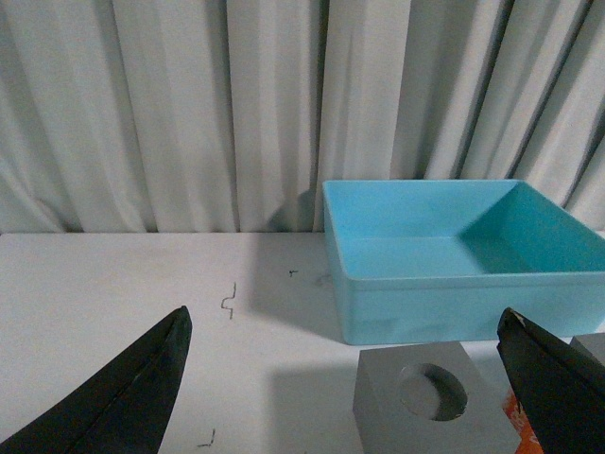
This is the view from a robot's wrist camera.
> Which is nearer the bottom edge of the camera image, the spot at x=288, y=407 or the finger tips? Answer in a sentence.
The spot at x=288, y=407 is nearer the bottom of the camera image than the finger tips.
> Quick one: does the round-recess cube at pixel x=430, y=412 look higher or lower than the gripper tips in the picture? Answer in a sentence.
The round-recess cube at pixel x=430, y=412 is lower in the picture.
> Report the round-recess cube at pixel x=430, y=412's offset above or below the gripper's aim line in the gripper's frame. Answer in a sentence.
The up/down offset of the round-recess cube at pixel x=430, y=412 from the tool axis, in the gripper's own frame, is 189 mm down.
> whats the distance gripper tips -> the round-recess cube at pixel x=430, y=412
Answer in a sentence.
The separation between the fingertips and the round-recess cube at pixel x=430, y=412 measures 231 mm.
